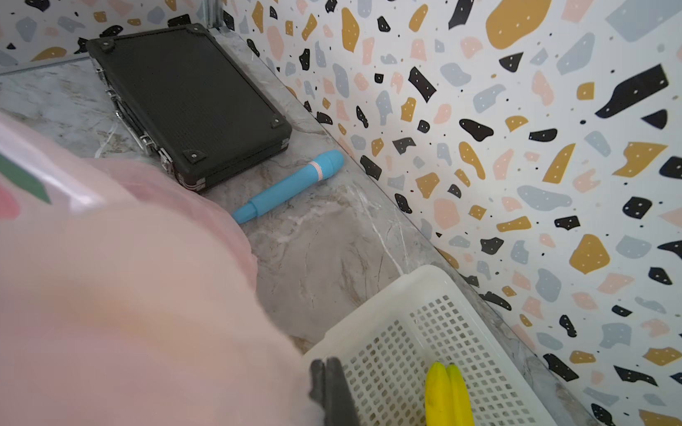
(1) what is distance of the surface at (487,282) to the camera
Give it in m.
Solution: 0.547 meters.
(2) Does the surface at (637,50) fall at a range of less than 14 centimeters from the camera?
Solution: Nope.
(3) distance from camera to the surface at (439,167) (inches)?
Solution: 19.8 inches.
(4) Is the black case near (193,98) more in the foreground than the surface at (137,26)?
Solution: Yep.
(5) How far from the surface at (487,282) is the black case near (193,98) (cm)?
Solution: 61.3 centimeters.
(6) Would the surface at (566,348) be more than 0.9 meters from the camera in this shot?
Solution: Nope.
